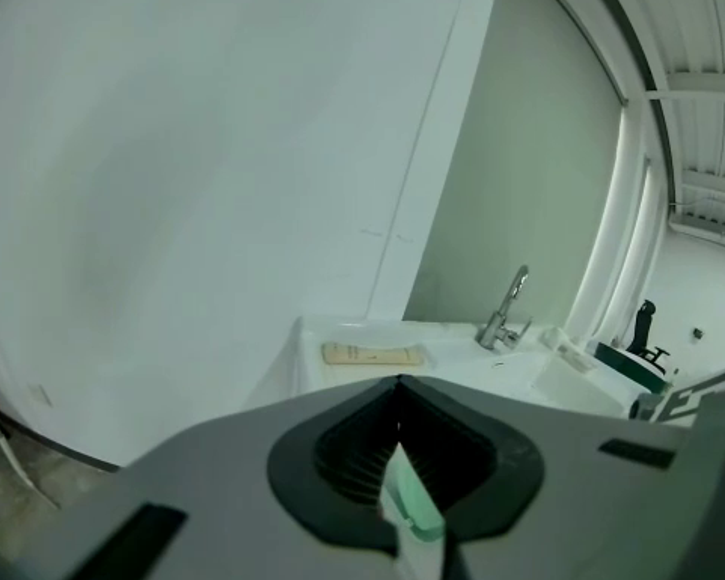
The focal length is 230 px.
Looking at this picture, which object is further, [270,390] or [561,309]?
[561,309]

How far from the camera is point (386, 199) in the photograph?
0.410 m

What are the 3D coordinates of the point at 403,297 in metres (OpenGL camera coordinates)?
(0.090, -0.018, -0.503)

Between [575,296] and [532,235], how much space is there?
2.766 feet

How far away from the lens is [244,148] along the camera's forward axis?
0.315 m

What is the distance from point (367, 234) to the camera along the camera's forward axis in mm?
427

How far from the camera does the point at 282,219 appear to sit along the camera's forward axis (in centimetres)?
37.8

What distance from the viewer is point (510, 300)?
1.697ft

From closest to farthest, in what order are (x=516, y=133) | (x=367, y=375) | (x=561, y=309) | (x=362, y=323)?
(x=367, y=375) → (x=362, y=323) → (x=516, y=133) → (x=561, y=309)

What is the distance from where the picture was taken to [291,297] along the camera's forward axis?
1.431ft

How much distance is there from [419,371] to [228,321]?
38.9cm

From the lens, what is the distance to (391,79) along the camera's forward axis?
1.035ft

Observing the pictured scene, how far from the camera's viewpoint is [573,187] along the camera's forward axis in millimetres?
791

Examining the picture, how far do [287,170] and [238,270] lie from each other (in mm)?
192

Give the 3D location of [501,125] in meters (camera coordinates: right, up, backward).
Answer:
(0.465, 0.568, -0.574)

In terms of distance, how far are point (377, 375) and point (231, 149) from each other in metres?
0.464

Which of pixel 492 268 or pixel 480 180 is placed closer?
pixel 480 180
